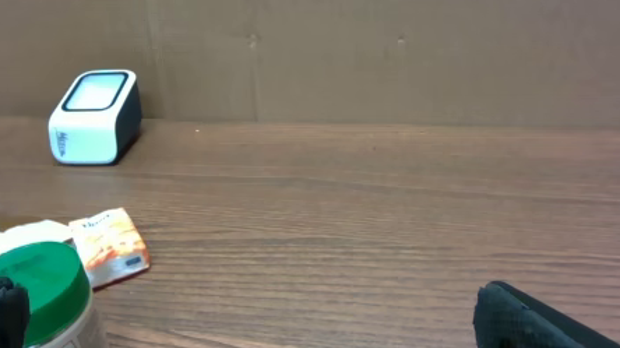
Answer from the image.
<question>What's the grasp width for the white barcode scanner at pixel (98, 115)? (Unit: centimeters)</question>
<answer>11.5 centimetres</answer>
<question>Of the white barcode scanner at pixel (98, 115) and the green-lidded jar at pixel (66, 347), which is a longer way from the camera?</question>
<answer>the white barcode scanner</answer>
